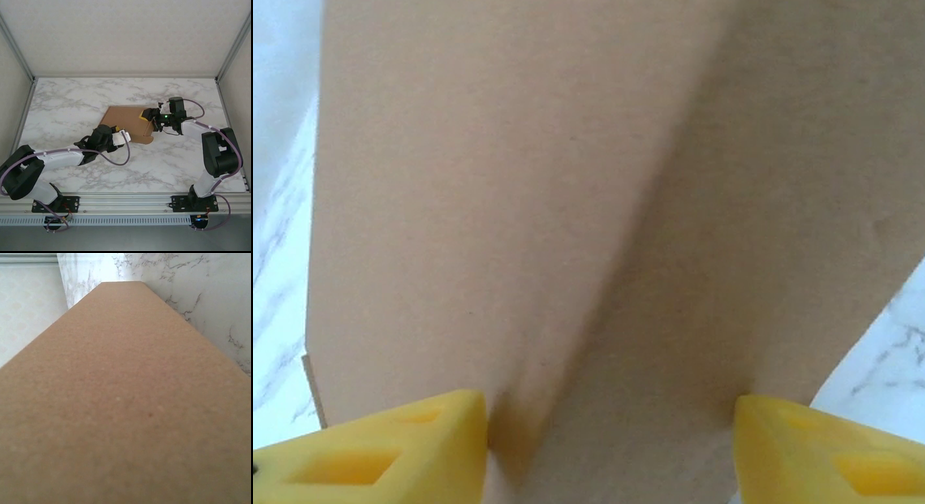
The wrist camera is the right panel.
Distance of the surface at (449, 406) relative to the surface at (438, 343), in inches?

1.4 in

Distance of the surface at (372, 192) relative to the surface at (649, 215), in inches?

4.4 in

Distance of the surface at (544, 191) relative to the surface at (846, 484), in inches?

2.3 in

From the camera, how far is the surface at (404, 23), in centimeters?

12.3 cm

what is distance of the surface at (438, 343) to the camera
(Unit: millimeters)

117 mm

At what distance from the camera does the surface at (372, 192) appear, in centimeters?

15.0 cm

